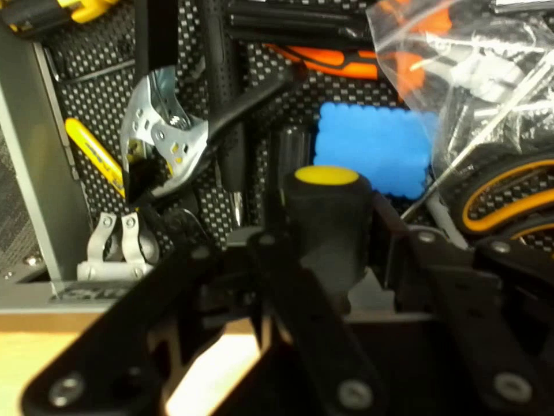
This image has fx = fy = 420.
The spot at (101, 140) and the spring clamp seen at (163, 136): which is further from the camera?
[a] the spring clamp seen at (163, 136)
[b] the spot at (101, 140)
b
